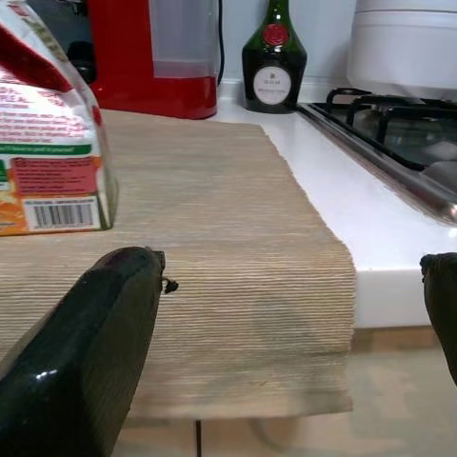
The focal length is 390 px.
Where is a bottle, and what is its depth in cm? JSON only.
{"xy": [275, 57], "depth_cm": 55.1}
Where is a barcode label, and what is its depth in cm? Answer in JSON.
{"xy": [57, 213], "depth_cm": 17.4}
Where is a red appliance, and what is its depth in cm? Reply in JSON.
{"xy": [154, 45], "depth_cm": 43.1}
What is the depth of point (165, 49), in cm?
43.7
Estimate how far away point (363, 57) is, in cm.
50.1
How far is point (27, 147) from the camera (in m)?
0.157
